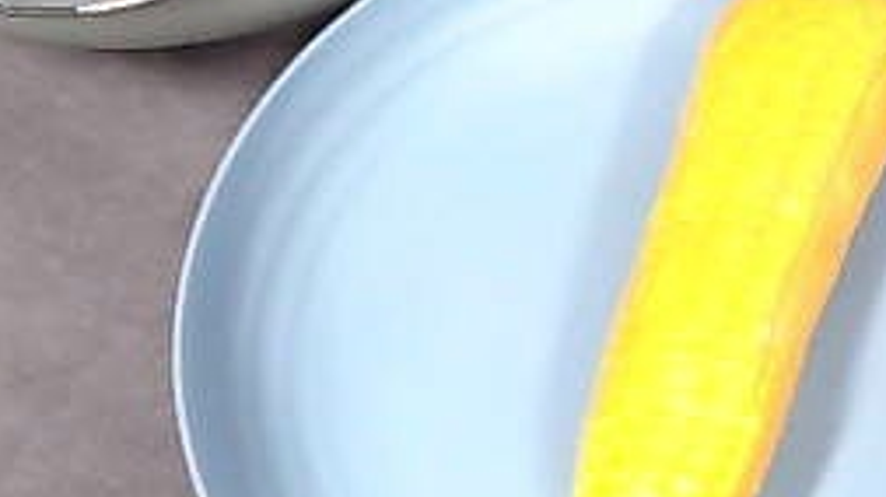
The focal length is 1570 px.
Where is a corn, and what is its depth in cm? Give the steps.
Position in the image: (807, 78)
Edges: (642, 248), (817, 319)
Apparent size = √((817 − 642)² + (319 − 248)²) = 189 px
Real size ≈ 3.4 cm
Distance = focal length × real size / apparent size = 1570 × 3.4 / 189 = 28.2 cm
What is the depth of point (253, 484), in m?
0.33
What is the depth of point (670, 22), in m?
0.35
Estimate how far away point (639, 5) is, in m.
0.35
